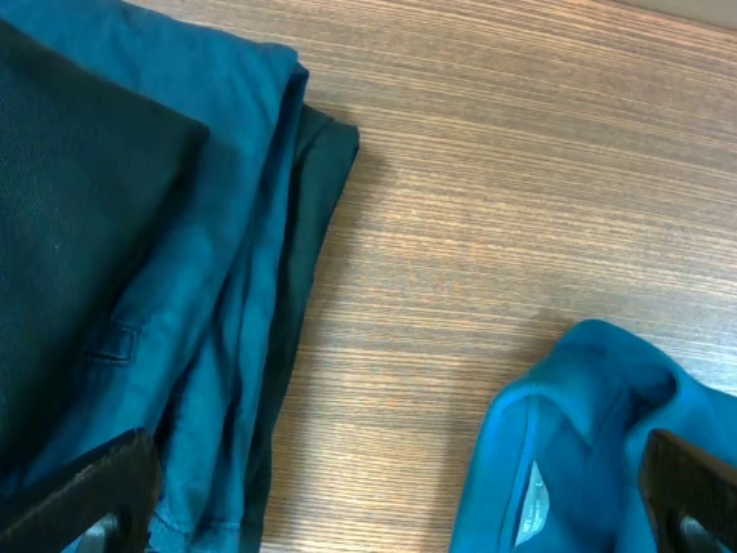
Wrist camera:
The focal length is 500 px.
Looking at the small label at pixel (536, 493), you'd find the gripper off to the left in this shot.
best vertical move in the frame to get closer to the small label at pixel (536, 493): down
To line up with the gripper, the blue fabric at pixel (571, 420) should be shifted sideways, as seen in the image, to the left.
